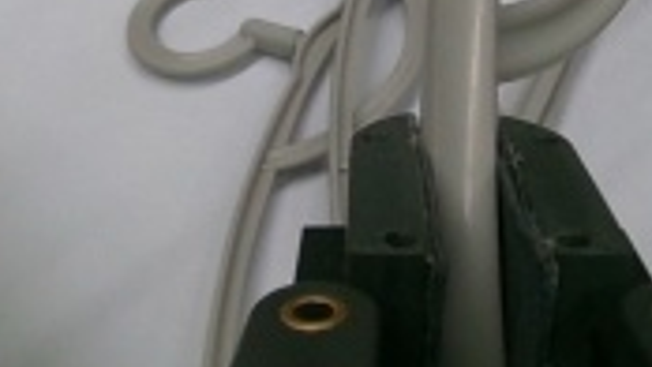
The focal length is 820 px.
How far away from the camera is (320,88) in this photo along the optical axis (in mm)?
334

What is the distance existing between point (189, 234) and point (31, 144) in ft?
0.279

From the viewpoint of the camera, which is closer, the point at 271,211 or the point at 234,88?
the point at 271,211

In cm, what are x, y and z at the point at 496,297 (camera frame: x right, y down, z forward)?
(1.9, 1.3, 9.0)

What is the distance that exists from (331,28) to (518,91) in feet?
0.272

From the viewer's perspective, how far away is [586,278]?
0.253ft

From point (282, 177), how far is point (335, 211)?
2.9 cm

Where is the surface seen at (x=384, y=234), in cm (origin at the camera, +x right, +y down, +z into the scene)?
(0.6, 0.5, 8.2)

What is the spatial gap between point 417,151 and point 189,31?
0.914 feet

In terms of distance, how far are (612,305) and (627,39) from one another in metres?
0.278

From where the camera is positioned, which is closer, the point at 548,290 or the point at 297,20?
the point at 548,290

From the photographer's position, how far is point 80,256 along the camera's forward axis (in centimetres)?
30.6

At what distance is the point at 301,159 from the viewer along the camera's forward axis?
30.7 centimetres

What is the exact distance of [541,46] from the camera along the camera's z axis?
4.99 inches

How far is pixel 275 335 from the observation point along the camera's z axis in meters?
0.071

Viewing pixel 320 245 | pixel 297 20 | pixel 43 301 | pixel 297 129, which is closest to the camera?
pixel 320 245

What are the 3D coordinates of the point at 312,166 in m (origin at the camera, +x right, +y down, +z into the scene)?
(-0.005, -0.007, 0.313)

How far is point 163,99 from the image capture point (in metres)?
0.342

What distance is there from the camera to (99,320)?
291mm

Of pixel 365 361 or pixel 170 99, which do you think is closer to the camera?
pixel 365 361

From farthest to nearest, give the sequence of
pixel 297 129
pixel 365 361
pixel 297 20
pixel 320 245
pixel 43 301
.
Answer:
pixel 297 20 > pixel 297 129 > pixel 43 301 > pixel 320 245 > pixel 365 361

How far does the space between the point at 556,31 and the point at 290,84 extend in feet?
0.661

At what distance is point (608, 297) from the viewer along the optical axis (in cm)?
7.7
